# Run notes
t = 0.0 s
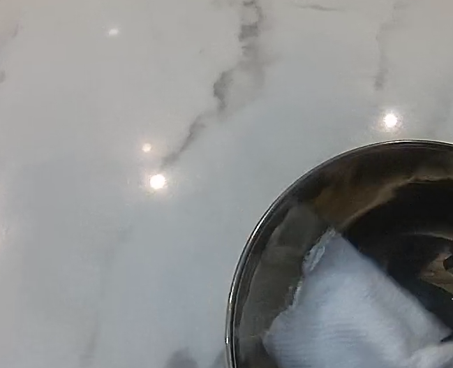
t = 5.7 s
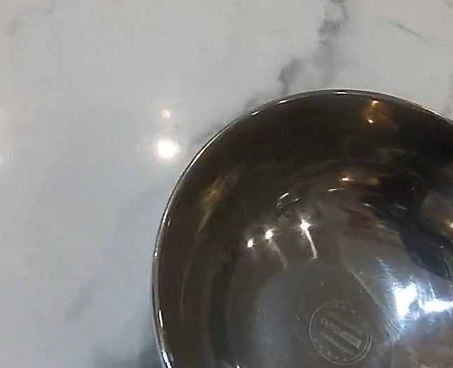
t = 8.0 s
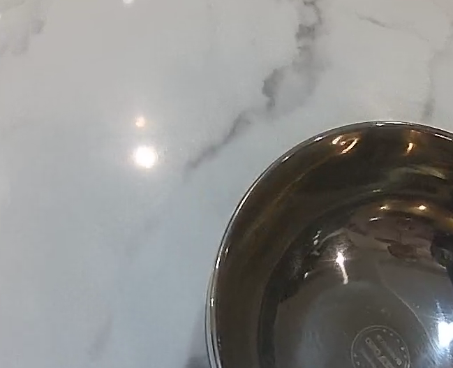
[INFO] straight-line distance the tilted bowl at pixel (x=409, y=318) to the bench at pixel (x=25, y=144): 17.5 centimeters
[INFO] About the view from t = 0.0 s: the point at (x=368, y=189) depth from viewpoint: 17.4 centimeters
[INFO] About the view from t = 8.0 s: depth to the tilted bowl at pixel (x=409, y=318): 17.5 centimeters
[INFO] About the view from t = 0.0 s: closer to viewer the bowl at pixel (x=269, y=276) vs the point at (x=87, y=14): the bowl at pixel (x=269, y=276)
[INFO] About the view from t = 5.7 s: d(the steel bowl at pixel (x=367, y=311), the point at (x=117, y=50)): 16.8 centimeters
